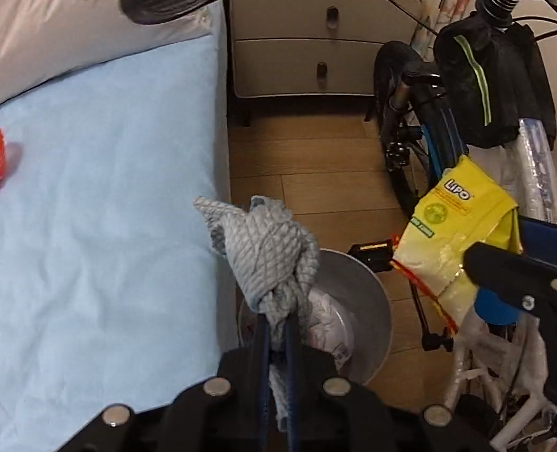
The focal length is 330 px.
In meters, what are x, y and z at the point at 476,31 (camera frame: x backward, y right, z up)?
(-0.232, 0.194, 0.195)

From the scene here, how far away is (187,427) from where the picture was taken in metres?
0.060

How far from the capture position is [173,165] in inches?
11.44

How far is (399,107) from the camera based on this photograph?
50.3 centimetres

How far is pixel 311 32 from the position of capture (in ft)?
2.157

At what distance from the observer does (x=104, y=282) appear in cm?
23.2

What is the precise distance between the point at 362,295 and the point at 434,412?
512mm

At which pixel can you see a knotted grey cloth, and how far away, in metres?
(270,249), 0.118 metres

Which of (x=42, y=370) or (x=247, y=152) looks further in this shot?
(x=247, y=152)

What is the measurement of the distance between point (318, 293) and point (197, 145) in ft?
1.600

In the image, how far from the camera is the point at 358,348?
62.3 cm

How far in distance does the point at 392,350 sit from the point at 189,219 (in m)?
0.625

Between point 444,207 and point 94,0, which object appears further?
point 94,0

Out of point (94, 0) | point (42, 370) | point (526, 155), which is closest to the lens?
point (42, 370)

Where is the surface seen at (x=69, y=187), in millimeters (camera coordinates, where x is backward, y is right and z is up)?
(-268, -204, 41)

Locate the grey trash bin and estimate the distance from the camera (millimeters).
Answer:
[365,291], 528 millimeters

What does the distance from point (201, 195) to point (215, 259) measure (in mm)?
62

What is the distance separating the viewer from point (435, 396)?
64.6 cm

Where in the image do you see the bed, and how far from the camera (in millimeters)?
[64,270], 233 millimeters

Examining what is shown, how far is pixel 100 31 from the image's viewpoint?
303 mm
